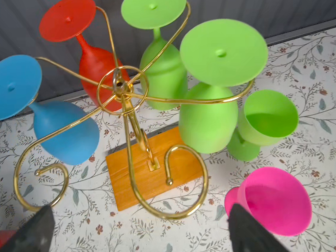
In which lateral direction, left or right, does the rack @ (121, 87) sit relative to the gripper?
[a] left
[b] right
a
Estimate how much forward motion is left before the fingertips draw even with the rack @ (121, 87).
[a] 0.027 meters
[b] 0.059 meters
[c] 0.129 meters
c
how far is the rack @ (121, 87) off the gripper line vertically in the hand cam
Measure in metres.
Up: 0.008 meters.
